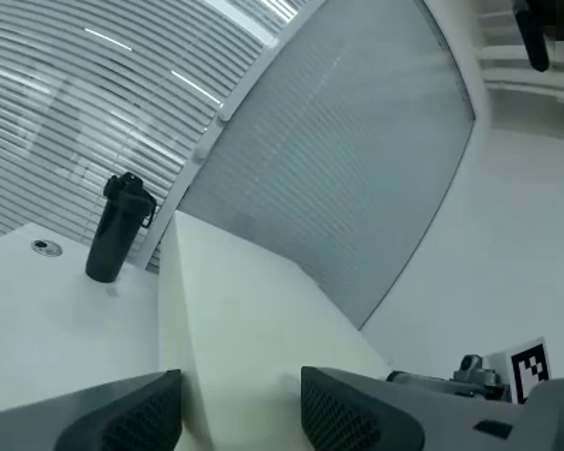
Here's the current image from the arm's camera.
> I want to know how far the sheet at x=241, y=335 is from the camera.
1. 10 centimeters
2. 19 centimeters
1
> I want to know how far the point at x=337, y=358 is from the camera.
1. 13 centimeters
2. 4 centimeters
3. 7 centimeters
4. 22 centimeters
1
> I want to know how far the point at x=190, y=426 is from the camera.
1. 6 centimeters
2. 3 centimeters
1
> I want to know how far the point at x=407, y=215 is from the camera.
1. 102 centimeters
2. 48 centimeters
1
